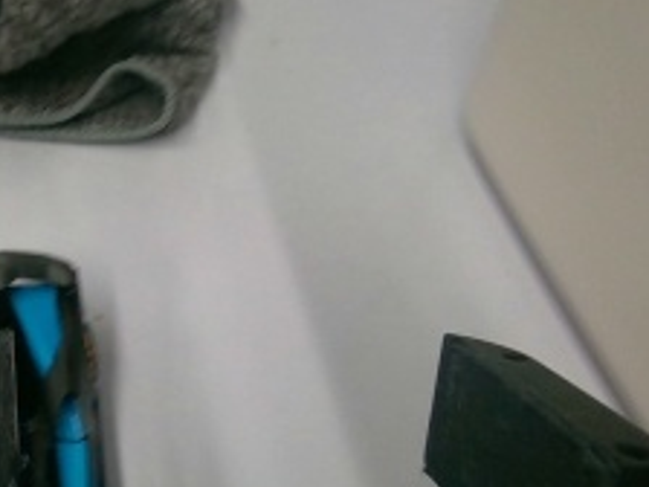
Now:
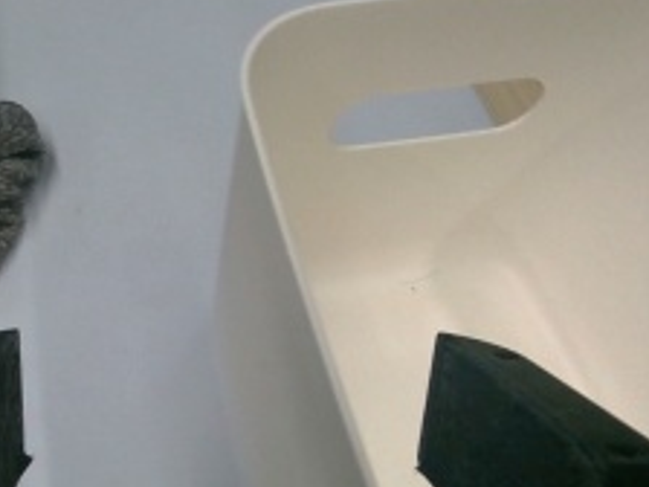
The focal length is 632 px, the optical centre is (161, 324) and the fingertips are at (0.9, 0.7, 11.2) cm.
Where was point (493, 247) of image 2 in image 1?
out of view
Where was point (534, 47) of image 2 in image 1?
out of view
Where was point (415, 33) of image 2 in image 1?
out of view
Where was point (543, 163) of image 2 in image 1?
out of view
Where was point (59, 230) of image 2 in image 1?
[256, 63]
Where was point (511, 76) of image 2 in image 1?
out of view
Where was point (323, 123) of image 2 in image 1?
out of view
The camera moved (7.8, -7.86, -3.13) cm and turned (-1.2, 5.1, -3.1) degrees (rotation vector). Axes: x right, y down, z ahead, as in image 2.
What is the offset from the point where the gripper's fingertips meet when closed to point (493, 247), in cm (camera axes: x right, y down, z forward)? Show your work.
Same point in image 1: out of view, so can't triangulate
Depth by eye ≈ 31.4 cm
Right of the camera = (x - centre x) * depth / focal length = (493 - 161) * 31.4 / 632 = 16.5 cm
Down from the camera = (y - centre y) * depth / focal length = (247 - 324) * 31.4 / 632 = -3.8 cm
From the fingertips = (right, down, depth) - fingertips = (16.5, -3.8, 31.4) - (0.9, 0.7, 11.2) = (15.6, -4.5, 20.2) cm
If I closed now, would that point be between the fingertips? no
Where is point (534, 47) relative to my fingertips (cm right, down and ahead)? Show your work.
Same point in image 1: out of view, so can't triangulate
Depth by eye ≈ 21.9 cm
Right of the camera ≈ 13.1 cm
Down from the camera ≈ -9.7 cm
From the fingertips = (right, down, depth) - fingertips = (13.1, -9.7, 21.9) - (0.9, 0.7, 11.2) = (12.2, -10.4, 10.7) cm
If I closed now, would that point be between the fingertips? no
